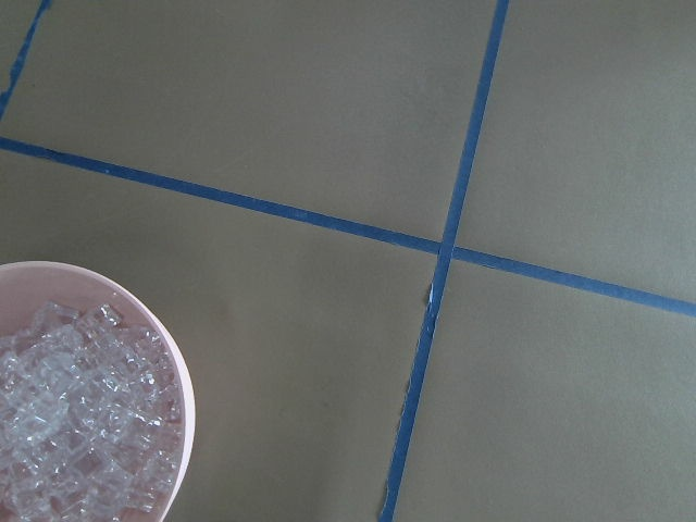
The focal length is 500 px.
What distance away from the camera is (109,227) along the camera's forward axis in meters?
0.412

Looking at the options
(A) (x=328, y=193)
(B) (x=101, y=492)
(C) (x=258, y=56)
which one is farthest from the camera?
(C) (x=258, y=56)

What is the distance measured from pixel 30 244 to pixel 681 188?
21.00 inches

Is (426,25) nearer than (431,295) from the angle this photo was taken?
No

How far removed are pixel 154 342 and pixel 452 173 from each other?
0.865ft

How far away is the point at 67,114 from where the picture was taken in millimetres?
434

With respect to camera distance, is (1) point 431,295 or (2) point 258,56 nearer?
(1) point 431,295

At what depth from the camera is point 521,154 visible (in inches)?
16.44

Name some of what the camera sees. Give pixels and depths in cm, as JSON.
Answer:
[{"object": "ice", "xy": [76, 423], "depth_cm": 33.4}]

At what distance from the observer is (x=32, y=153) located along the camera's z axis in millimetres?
427

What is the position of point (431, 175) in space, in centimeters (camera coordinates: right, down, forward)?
(6.8, -6.9, 41.6)

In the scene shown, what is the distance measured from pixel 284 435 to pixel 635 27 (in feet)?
1.491

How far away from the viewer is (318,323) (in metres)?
0.393

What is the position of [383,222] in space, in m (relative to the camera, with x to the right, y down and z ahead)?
(0.028, -0.030, 0.408)

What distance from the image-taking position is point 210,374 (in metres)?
0.386

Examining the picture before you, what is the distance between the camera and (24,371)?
1.119ft

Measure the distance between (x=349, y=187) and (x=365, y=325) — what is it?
0.114 metres

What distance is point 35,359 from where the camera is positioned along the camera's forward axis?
1.126 ft
